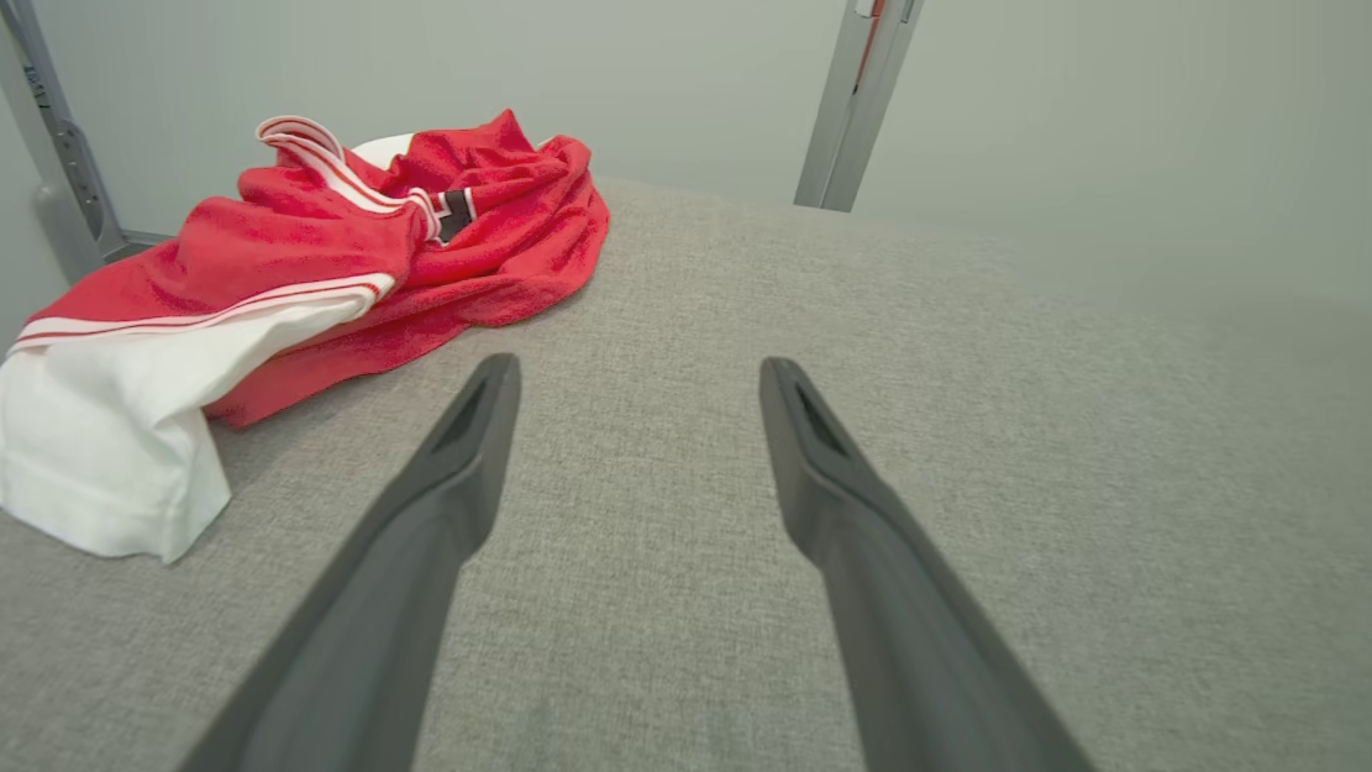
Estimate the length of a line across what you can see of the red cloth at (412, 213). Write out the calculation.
Physical span ≈ 25.8 cm
Endpoints: (97, 334), (585, 147)
Span in pixels = sqrt((585 - 97)^2 + (334 - 147)^2) = 523 px
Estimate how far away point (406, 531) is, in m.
0.072
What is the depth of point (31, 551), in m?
0.176
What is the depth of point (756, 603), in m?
0.181
